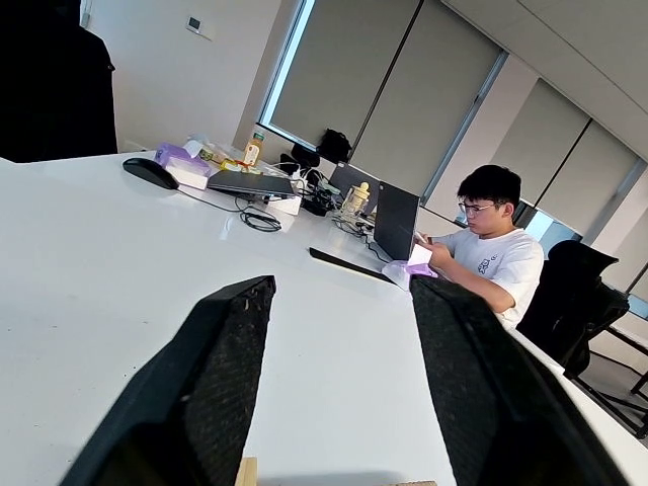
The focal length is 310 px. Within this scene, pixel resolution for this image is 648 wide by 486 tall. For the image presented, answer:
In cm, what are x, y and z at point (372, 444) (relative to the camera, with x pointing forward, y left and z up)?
(26.0, -3.1, -15.3)

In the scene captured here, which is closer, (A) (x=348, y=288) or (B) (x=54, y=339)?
(B) (x=54, y=339)

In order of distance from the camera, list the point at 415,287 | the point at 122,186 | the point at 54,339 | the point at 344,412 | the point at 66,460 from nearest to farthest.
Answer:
1. the point at 415,287
2. the point at 66,460
3. the point at 54,339
4. the point at 344,412
5. the point at 122,186

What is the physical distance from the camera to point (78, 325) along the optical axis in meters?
0.233

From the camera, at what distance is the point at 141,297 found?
295 millimetres

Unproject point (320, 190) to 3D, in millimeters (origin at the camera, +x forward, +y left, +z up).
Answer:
(1367, 65, 323)

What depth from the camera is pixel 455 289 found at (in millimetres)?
82

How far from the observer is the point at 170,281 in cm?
34.0

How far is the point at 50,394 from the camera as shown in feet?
0.591

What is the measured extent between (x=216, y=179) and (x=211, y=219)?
1.017ft

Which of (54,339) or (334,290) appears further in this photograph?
(334,290)

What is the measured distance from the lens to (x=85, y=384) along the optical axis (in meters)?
0.196

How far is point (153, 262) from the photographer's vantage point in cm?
36.0

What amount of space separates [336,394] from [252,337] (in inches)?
9.55

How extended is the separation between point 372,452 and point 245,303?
23.3 centimetres

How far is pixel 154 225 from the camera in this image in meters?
0.448

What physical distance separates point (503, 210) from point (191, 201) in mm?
1068

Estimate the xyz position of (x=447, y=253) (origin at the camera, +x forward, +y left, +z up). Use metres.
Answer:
(1.202, -0.438, 0.038)

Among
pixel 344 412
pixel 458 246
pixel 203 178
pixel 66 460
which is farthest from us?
pixel 458 246

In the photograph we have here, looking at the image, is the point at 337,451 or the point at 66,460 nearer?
the point at 66,460

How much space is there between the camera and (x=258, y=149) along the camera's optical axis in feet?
3.988

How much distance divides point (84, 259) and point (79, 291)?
5.7 cm

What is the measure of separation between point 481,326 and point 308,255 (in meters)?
0.604
